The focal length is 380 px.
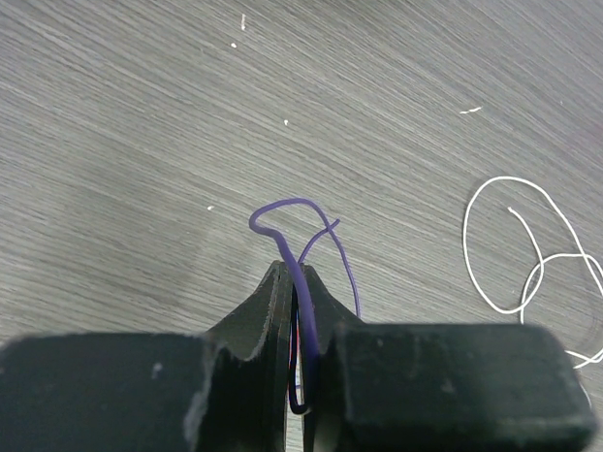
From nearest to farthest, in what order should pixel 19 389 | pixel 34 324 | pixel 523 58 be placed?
pixel 19 389 < pixel 34 324 < pixel 523 58

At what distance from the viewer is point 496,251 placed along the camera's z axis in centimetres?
29.3

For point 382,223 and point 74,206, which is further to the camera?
point 382,223

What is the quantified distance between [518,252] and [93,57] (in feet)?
1.05

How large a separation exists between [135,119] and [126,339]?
198 mm

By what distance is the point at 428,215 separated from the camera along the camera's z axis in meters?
0.27

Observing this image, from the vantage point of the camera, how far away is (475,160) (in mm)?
296

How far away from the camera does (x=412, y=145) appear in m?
0.28

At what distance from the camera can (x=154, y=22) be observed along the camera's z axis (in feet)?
0.70

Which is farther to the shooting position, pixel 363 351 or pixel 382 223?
pixel 382 223

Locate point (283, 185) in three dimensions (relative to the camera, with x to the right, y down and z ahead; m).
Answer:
(-0.011, -0.025, 0.233)

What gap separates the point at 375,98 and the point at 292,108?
6.5 centimetres

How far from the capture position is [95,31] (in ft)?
0.66

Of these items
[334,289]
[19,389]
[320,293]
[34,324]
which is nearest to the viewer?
[19,389]

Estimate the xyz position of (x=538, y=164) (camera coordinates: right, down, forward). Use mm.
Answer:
(203, -53, 323)

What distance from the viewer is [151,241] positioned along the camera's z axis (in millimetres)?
201

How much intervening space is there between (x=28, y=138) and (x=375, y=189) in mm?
199

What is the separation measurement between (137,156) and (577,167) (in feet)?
1.20

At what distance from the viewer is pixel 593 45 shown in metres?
0.37

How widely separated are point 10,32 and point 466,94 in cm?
29.8

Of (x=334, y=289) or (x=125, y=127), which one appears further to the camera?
(x=334, y=289)

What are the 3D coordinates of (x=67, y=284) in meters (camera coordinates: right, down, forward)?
(-0.115, 0.029, 0.184)

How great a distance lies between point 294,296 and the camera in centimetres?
11.8
